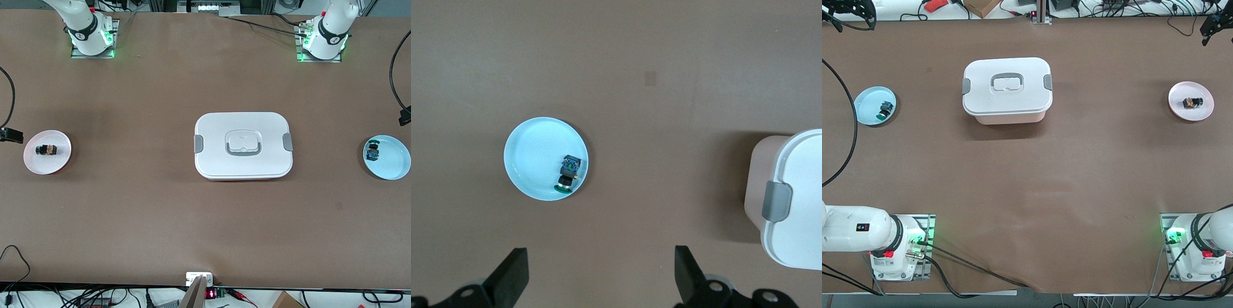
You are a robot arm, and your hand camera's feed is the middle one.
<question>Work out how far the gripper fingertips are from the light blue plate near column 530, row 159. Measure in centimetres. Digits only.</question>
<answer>43.0</answer>
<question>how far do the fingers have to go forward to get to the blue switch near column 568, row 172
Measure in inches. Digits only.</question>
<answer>14.2</answer>
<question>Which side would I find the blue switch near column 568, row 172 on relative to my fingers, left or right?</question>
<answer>left</answer>
